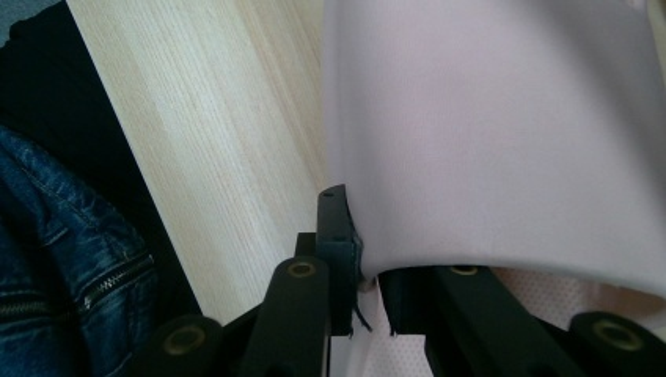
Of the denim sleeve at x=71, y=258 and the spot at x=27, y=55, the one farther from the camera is the spot at x=27, y=55.
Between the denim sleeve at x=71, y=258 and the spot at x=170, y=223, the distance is 0.088 m.
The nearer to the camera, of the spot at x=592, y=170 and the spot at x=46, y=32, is the spot at x=592, y=170.
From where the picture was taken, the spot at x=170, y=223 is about 0.181 m away.
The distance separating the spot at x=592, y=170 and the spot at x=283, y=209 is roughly 0.133 m.
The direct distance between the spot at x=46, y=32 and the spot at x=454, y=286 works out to 0.324 m.
